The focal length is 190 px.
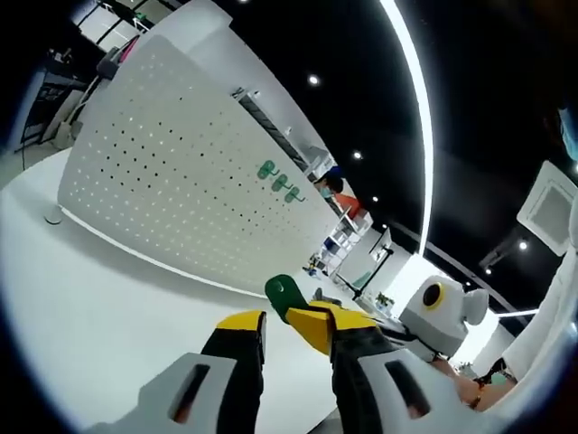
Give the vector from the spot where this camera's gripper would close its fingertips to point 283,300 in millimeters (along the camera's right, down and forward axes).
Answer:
(-5, 10, 13)

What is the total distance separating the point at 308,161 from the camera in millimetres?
2853

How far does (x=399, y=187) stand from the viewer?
11.406 feet

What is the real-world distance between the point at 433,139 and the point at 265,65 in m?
2.54

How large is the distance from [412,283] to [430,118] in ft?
15.29

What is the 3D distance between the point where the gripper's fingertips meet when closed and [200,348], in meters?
0.26

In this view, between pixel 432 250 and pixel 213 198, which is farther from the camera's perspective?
pixel 432 250

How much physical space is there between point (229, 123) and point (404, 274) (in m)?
5.75

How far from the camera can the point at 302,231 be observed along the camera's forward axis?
1.829 ft

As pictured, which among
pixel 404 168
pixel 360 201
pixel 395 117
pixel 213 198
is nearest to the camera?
pixel 213 198

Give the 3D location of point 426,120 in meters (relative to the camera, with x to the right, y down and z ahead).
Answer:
(1.304, -0.980, 1.330)

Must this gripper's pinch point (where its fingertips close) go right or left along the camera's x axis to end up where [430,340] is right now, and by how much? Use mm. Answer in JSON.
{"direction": "right", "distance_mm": 119}

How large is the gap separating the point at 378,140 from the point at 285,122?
159.0 cm

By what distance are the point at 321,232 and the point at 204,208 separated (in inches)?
14.88

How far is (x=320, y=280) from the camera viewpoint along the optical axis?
5.300 feet

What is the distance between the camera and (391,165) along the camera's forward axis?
3.10m

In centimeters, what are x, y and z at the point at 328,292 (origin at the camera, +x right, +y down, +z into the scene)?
(27.3, 55.2, 139.6)

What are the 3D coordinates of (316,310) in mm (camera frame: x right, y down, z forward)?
(19, 72, 143)

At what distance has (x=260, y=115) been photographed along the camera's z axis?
2.18 m

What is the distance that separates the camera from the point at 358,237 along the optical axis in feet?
16.32

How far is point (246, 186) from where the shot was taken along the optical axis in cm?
39.1

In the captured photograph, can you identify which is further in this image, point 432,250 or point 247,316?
point 432,250

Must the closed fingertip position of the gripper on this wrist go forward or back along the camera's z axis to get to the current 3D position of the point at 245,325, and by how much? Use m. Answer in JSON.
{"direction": "back", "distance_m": 0.038}

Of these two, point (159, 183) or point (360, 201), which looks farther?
point (360, 201)

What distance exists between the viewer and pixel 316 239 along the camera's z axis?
2.031 ft

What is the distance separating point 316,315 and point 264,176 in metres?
0.33

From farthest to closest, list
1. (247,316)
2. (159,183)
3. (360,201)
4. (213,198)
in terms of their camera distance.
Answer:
(360,201)
(213,198)
(159,183)
(247,316)
